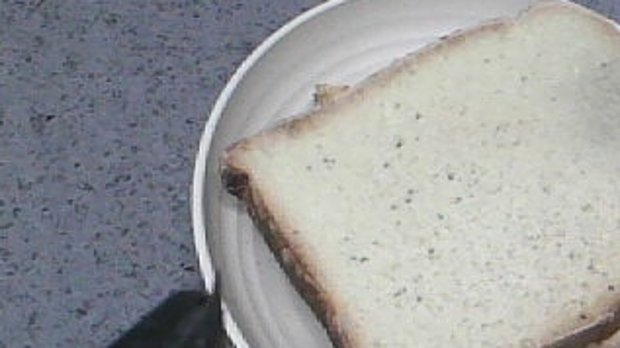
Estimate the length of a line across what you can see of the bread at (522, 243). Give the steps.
True size ≈ 10.5 cm
Endpoints: (405, 59), (586, 344)
Size in the image = √((586 − 405)² + (344 − 59)²) = 338 px
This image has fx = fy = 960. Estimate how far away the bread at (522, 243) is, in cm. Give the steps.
Distance from the camera = focal length × true size / size in the image = 960 × 10.5 / 338 = 29.8 cm
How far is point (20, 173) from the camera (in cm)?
31.2
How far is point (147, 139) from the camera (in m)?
0.330
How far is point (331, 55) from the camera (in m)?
0.353
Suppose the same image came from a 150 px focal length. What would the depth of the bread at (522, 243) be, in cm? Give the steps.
Distance from the camera = focal length × true size / size in the image = 150 × 10.5 / 338 = 4.7 cm
